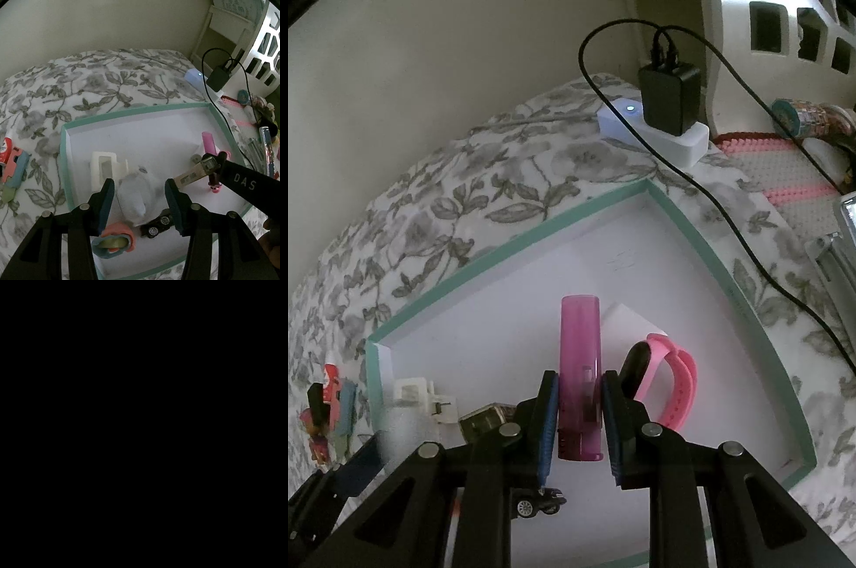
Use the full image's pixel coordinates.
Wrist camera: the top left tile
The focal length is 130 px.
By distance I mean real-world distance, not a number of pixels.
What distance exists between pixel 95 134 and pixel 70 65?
0.859ft

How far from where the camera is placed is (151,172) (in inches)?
7.43

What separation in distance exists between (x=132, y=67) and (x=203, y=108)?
0.683 ft

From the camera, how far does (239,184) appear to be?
6.2 centimetres

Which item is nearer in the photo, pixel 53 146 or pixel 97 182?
pixel 97 182

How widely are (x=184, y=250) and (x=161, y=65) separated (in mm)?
439

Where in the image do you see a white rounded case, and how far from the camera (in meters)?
(137, 194), 0.123 meters

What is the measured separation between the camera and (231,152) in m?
0.222

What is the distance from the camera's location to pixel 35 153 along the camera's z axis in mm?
173

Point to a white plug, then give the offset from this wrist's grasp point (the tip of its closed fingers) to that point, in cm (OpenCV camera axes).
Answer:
(102, 166), offset (-4.4, -1.1, 2.7)

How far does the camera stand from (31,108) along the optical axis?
198 mm

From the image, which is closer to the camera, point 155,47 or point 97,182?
point 97,182

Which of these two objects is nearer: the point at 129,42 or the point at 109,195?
the point at 109,195

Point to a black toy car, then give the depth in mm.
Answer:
(156, 226), 129 mm

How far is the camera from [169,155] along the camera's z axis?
8.14 inches

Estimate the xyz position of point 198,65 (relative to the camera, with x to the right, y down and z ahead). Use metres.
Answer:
(0.251, -0.324, 0.468)

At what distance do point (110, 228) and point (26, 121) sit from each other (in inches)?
9.82

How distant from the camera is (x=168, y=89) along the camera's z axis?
292 mm

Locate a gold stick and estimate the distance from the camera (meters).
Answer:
[195, 175], 0.129 meters

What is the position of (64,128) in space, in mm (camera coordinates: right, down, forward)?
(-112, -18, 175)

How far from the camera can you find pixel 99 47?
379 mm
